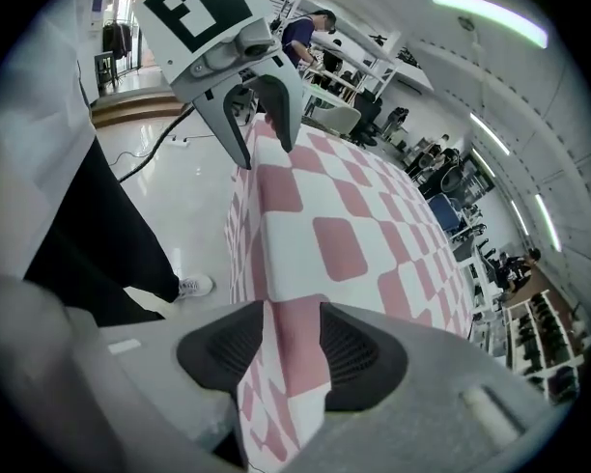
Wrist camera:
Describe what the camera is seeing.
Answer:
A fisheye view from a gripper in a bright workshop-like room, with a checkered cloth-covered table ahead, a second gripper at the upper left, and people and shelves in the background.
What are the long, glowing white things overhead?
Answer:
Ceiling strip lights
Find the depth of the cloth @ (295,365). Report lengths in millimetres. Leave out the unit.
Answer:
101
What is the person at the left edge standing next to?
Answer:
A table
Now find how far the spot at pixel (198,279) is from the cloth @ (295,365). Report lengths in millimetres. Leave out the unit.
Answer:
859
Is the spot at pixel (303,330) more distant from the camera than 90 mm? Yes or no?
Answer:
yes
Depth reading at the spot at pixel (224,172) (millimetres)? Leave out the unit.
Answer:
1178
